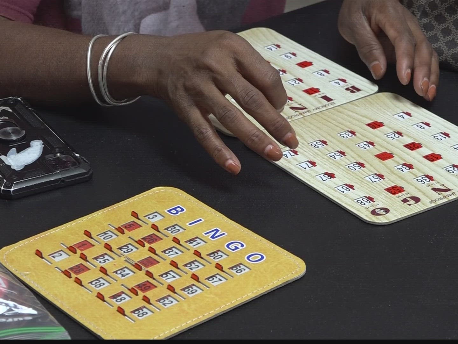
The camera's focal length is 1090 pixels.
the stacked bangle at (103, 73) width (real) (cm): 6.8
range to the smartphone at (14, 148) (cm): 96.1
